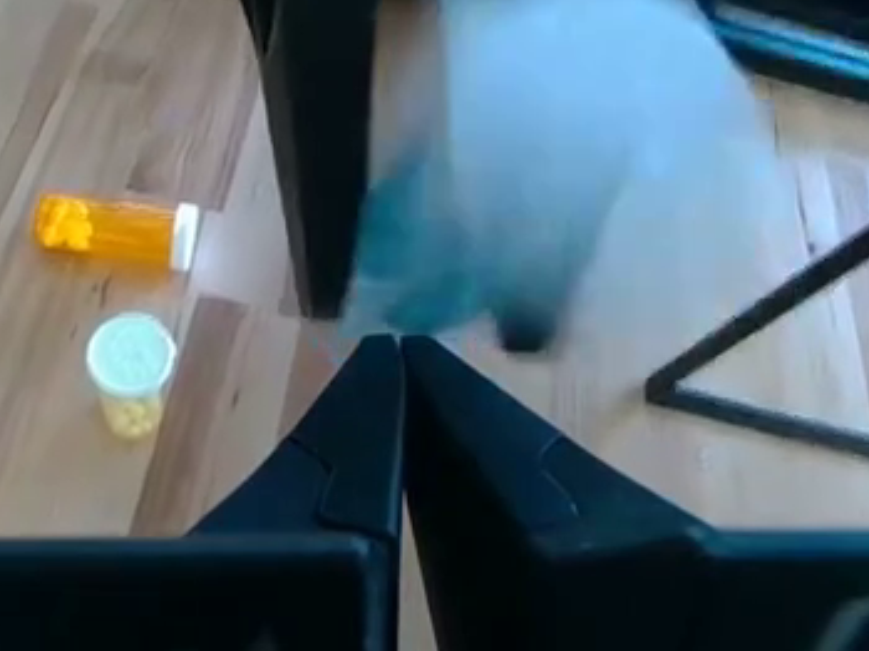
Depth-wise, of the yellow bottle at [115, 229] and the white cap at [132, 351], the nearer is the white cap.
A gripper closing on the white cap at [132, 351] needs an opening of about 27 millimeters.
